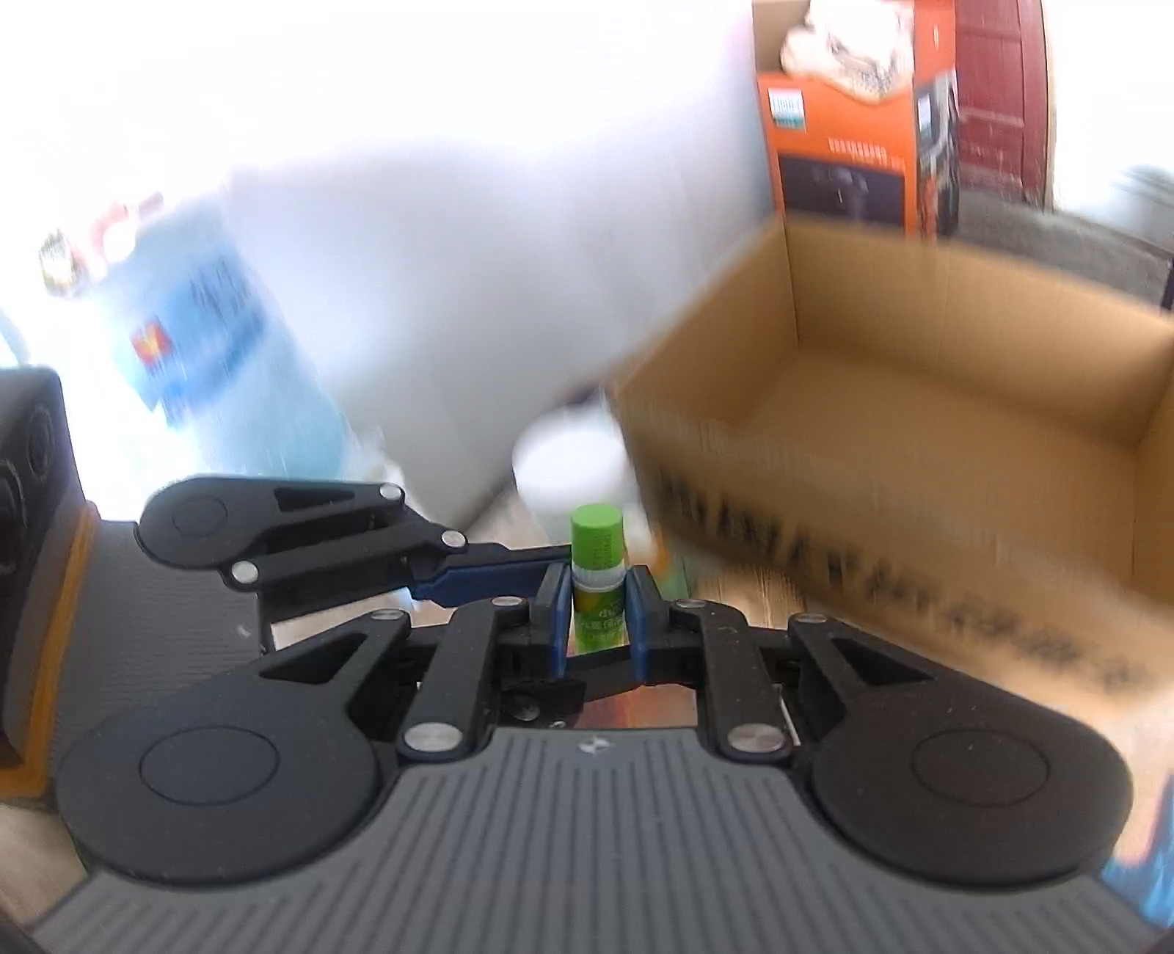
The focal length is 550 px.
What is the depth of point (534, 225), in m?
0.94
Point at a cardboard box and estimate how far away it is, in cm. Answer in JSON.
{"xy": [845, 157], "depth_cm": 108.3}
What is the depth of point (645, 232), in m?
1.15
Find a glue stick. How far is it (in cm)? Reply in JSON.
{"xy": [596, 525], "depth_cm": 12.4}
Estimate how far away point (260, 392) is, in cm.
47.0
